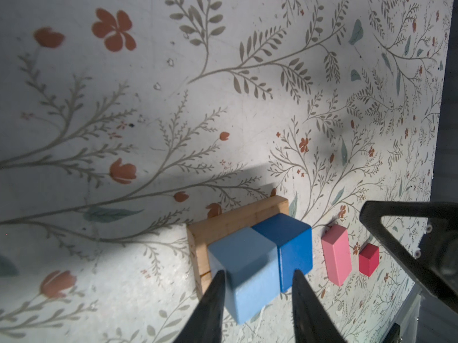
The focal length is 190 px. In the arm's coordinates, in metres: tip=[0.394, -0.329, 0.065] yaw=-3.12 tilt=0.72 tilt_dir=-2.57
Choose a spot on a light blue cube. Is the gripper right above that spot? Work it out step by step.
Light blue cube: at (244, 258)
Going straight down, the gripper lands at: (250, 278)
Error right in the picture: about -0.001 m
Error up in the picture: about 0.008 m
Picture right, in the arm's axes = (cos(yaw), sin(yaw)) = (cos(-3.12), sin(-3.12)) = (-1.000, -0.022)
Picture up, in the arm's axes = (-sin(yaw), cos(yaw)) = (0.022, -1.000)
Move = error right * picture right + error up * picture up = -0.001 * (-1.000, -0.022) + 0.008 * (0.022, -1.000) = (0.001, -0.008) m
New position = tip + move = (0.394, -0.329) + (0.001, -0.008) = (0.395, -0.337) m
Length of the move = sqrt(0.001^2 + (-0.008)^2) = 0.008 m
Lined up (within 0.02 m)? 0.008 < 0.02, so yes
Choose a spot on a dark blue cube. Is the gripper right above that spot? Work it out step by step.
Dark blue cube: at (294, 241)
Going straight down, the gripper lands at: (250, 278)
Error right in the picture: about 0.031 m
Error up in the picture: about 0.008 m
Picture right, in the arm's axes = (cos(yaw), sin(yaw)) = (cos(-3.12), sin(-3.12)) = (-1.000, -0.022)
Picture up, in the arm's axes = (-sin(yaw), cos(yaw)) = (0.022, -1.000)
Move = error right * picture right + error up * picture up = 0.031 * (-1.000, -0.022) + 0.008 * (0.022, -1.000) = (-0.031, -0.009) m
New position = tip + move = (0.394, -0.329) + (-0.031, -0.009) = (0.363, -0.338) m
Length of the move = sqrt((-0.031)^2 + (-0.009)^2) = 0.032 m
Lined up (within 0.02 m)? 0.032 >= 0.02, so no
